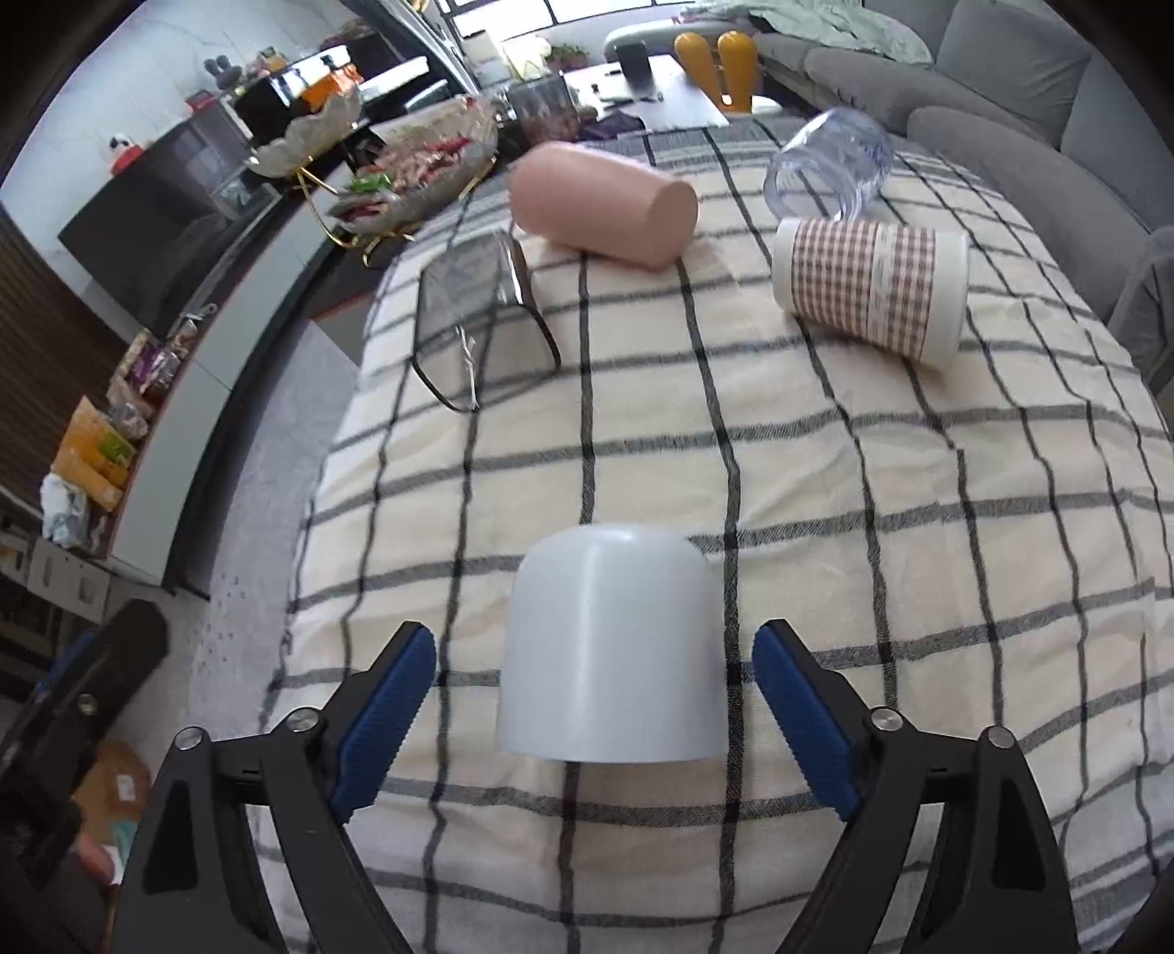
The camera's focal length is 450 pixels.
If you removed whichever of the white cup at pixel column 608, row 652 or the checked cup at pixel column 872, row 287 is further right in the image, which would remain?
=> The white cup
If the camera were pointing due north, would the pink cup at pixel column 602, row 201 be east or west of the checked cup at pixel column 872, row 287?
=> West
